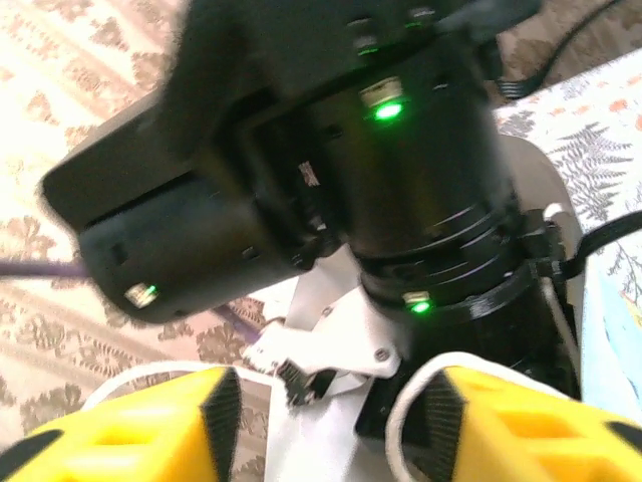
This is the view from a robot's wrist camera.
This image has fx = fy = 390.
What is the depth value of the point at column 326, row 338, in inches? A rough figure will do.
7in
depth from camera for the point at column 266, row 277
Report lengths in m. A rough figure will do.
0.12m
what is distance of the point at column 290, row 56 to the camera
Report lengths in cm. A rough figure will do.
7cm
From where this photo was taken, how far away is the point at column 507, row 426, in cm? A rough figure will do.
7cm
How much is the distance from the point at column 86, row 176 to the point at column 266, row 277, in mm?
56mm
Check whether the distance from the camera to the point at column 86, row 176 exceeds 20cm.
No
